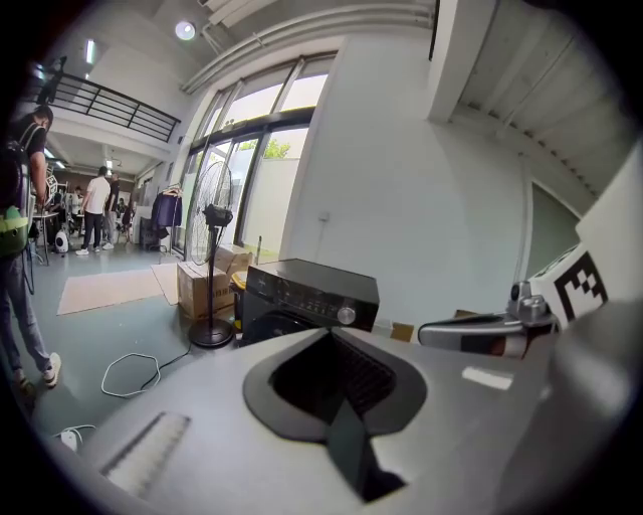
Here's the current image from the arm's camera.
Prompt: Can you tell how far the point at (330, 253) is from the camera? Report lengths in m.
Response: It's roughly 1.294 m from the lens.

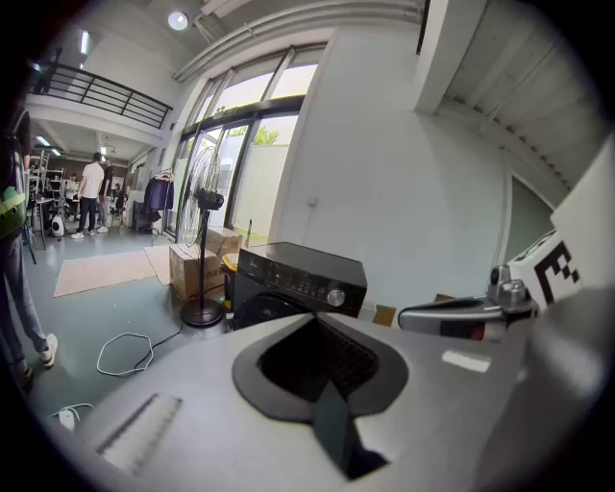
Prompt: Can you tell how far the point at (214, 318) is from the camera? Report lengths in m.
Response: It's roughly 1.061 m from the lens.

